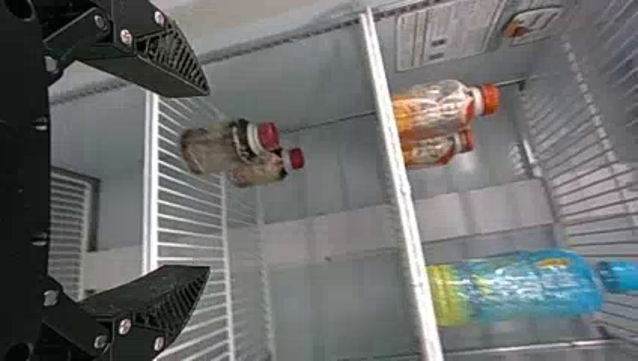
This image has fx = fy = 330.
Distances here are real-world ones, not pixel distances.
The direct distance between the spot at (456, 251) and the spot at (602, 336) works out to 24 centimetres.
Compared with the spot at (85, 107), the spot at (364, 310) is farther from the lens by 11 centimetres.
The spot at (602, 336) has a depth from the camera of 51 centimetres.
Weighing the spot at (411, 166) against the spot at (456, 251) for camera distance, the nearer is the spot at (411, 166).
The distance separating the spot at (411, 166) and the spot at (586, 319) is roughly 39 centimetres.
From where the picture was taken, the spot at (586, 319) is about 54 centimetres away.
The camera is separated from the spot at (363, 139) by 70 centimetres.
